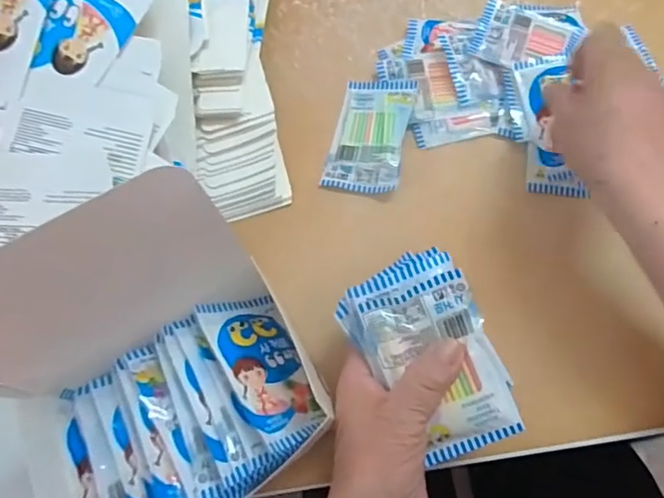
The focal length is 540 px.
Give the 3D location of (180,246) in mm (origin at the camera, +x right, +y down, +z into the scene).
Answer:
(-74, -2, 281)

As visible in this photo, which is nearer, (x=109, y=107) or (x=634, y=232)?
(x=634, y=232)

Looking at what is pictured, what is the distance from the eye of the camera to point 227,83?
0.422 metres

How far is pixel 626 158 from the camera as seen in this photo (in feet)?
0.925

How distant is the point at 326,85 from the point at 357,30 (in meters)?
0.072

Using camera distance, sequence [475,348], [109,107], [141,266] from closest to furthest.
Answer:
1. [141,266]
2. [475,348]
3. [109,107]

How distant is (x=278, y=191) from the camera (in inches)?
16.82

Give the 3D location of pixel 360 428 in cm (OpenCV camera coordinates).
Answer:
(1.8, 9.7, 30.1)

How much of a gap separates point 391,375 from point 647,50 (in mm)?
369

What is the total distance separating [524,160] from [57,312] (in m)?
0.330

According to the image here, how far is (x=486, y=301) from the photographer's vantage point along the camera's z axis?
41.6 cm

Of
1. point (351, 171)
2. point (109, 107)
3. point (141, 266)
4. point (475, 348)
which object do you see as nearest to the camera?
point (141, 266)

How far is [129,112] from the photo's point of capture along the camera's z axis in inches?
15.16

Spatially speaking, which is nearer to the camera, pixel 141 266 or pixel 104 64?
pixel 141 266

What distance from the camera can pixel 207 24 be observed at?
419 millimetres

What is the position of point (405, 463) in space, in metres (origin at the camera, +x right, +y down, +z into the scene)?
(0.041, 0.112, 0.288)

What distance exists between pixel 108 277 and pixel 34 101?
0.676ft

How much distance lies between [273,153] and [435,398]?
0.229 meters

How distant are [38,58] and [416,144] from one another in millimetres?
285

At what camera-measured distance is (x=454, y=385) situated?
0.311m

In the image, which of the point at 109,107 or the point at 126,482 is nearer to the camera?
the point at 126,482

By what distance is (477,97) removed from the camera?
1.410 feet

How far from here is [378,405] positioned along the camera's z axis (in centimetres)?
30.4
